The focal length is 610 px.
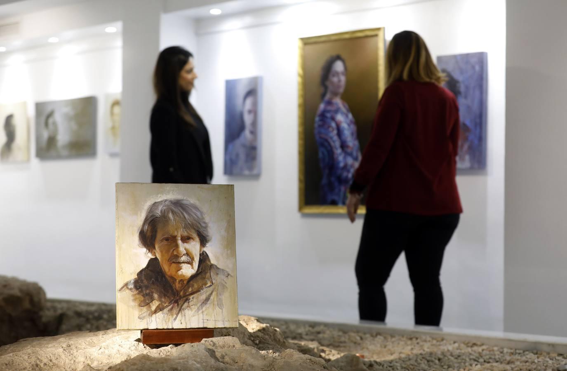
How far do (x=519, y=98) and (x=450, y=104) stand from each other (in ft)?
3.32

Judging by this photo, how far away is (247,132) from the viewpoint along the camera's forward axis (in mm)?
5949

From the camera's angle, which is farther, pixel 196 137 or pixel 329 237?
pixel 329 237

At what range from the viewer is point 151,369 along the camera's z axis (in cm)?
148

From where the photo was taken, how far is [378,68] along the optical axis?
17.4 ft

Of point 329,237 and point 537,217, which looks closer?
point 537,217

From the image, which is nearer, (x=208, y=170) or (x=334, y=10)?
(x=208, y=170)

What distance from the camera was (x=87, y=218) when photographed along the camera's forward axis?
7.67 metres

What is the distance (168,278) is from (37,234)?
6.94 meters

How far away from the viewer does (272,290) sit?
19.5ft

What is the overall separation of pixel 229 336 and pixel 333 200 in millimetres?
3669

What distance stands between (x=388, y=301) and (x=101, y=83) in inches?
177

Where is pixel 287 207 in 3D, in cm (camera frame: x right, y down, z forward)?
(4, 21, 584)

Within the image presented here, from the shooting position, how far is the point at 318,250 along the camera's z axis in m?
5.71

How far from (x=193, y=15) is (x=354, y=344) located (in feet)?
14.1

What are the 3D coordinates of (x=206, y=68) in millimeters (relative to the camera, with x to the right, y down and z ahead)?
(-791, -1203, 6277)

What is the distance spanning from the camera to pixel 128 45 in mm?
6141

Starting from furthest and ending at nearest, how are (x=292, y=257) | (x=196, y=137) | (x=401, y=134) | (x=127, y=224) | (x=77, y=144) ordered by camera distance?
(x=77, y=144), (x=292, y=257), (x=196, y=137), (x=401, y=134), (x=127, y=224)

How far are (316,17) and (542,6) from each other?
85.4 inches

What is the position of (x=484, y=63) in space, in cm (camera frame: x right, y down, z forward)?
(160, -97, 487)

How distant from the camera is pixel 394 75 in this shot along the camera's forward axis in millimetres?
3340

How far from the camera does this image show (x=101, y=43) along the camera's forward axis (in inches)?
295

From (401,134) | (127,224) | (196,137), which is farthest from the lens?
(196,137)
